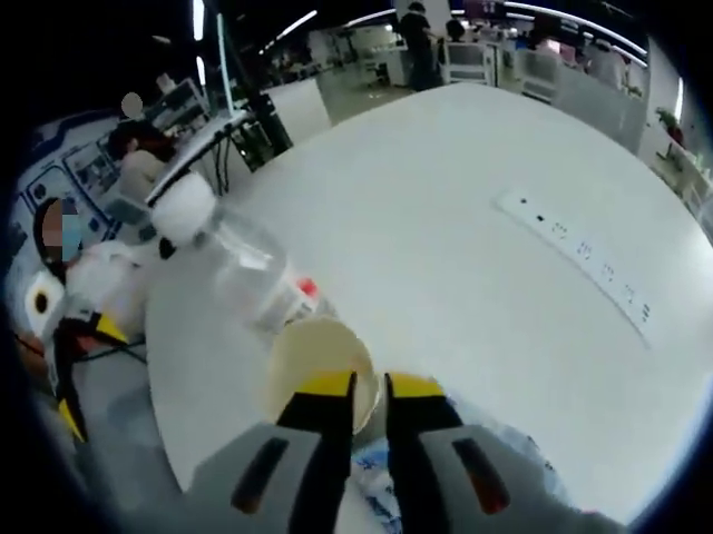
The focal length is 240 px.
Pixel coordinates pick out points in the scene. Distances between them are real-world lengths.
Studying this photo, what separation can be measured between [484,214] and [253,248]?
0.248m

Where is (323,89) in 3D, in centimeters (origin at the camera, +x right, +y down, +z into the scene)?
(-92.1, -382.1, 376.8)

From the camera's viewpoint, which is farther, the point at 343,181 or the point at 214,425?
the point at 343,181

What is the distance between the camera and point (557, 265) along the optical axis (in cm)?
18.9

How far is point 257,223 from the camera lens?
34.4 cm

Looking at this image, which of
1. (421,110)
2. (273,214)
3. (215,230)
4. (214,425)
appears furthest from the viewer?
(421,110)

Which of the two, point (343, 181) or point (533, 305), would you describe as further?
point (343, 181)

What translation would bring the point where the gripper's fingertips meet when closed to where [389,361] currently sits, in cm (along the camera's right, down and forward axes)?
(0.7, 2.2, 5.9)

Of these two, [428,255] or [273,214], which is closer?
[428,255]

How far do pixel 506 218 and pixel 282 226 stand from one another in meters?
0.300

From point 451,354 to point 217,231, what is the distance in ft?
0.614

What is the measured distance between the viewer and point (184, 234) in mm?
81

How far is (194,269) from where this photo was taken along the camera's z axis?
0.329 meters

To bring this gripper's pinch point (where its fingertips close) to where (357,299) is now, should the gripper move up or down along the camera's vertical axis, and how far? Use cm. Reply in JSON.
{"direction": "up", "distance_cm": 2.6}

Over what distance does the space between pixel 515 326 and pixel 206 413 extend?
0.341 metres

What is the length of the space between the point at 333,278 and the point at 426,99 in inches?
23.36

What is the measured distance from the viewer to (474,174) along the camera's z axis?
29.1 centimetres

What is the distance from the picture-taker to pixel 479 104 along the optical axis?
44.9 cm

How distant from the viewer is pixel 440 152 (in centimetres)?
33.7

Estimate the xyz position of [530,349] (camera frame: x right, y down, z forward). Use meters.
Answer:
(0.142, 0.070, 0.158)

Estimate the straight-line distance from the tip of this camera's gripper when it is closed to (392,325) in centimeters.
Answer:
7.7

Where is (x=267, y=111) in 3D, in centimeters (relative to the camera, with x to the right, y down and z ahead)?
(-25.8, -41.3, 46.2)

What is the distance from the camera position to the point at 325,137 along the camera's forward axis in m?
0.474

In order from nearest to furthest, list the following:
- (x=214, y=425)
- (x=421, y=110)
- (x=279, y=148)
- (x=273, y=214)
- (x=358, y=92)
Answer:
1. (x=214, y=425)
2. (x=273, y=214)
3. (x=421, y=110)
4. (x=279, y=148)
5. (x=358, y=92)

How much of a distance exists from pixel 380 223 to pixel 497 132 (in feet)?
1.082

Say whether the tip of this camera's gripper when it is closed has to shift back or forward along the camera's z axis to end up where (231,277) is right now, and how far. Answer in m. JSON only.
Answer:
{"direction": "back", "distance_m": 0.025}

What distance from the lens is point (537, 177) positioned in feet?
0.860
